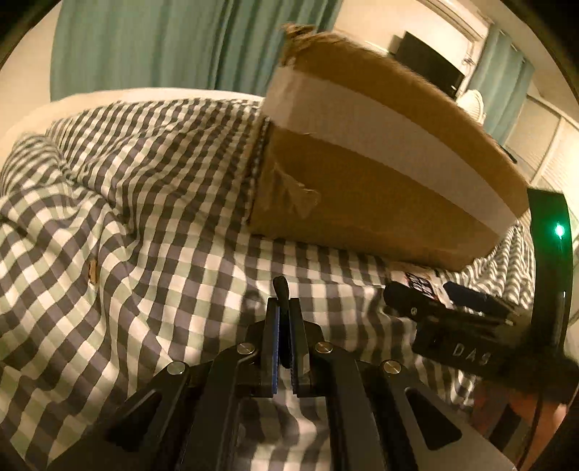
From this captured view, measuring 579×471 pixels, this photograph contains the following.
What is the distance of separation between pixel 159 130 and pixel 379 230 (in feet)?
0.839

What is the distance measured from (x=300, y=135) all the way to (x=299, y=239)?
9.2 centimetres

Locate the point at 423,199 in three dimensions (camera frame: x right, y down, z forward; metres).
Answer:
(0.093, -0.032, 0.122)

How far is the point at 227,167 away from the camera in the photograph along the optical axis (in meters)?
0.209

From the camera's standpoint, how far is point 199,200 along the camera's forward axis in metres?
0.177

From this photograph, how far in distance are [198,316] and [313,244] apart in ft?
0.355

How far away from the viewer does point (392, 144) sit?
0.314ft

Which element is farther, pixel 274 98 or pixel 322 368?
pixel 274 98

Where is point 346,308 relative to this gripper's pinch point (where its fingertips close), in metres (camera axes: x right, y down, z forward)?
(0.045, 0.006, 0.013)

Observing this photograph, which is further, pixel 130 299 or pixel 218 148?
pixel 218 148

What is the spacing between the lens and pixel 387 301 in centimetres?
14.0

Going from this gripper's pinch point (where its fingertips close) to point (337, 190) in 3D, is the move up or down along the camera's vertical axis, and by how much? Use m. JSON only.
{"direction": "up", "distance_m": 0.068}

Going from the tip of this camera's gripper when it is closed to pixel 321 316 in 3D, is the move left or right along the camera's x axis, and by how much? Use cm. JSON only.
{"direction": "right", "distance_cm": 2.6}

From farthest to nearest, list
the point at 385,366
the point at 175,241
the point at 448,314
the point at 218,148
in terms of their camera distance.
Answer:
the point at 218,148 → the point at 175,241 → the point at 448,314 → the point at 385,366

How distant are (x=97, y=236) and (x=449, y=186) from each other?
0.229 m

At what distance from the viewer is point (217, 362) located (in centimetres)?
7.1

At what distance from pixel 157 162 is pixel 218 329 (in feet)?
0.579

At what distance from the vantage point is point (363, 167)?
0.108 metres

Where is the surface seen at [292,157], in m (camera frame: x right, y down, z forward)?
(0.006, -0.046, 0.106)

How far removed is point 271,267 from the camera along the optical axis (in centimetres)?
16.0

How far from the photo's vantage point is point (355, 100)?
80 mm

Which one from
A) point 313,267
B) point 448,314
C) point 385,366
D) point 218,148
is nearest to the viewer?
point 385,366

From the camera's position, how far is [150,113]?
228 mm

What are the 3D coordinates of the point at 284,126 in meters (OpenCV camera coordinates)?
(0.002, -0.057, 0.095)

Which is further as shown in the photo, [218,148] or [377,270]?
[218,148]

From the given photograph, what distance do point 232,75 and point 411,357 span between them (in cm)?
216.8

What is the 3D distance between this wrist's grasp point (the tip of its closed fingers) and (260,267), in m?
0.037
